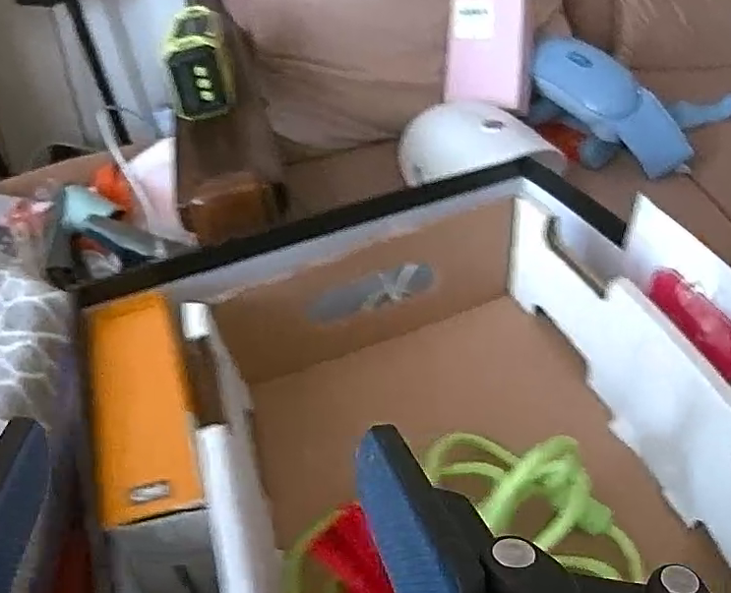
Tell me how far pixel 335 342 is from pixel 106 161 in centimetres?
67.7

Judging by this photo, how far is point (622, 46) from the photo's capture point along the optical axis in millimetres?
996

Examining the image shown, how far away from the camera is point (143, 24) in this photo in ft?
3.404

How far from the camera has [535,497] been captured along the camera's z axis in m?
0.240

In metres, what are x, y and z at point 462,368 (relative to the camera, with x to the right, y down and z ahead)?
(0.050, 0.036, 0.307)

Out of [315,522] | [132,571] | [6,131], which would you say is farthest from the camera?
[6,131]

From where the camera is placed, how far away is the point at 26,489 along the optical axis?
0.288 ft

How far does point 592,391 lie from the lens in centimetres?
28.2

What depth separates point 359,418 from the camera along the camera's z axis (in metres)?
0.291

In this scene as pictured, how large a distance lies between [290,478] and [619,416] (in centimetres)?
15.5

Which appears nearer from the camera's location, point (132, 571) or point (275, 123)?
point (132, 571)

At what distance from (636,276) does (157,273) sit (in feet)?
0.825

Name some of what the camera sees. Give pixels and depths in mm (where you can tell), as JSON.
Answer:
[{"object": "lime green rope", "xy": [533, 484]}, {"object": "black box", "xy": [563, 189], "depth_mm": 352}, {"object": "orange carton", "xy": [140, 405], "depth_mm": 232}, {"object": "red cable", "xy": [356, 563]}, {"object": "cardboard tray", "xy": [415, 366], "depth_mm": 312}]

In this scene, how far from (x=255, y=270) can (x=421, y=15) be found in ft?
2.130

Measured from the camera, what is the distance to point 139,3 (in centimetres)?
101.1

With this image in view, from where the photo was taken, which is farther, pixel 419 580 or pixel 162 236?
pixel 162 236

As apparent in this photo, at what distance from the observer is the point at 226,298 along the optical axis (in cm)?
28.1

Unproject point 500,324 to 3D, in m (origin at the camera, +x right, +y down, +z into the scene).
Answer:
(0.074, 0.015, 0.325)
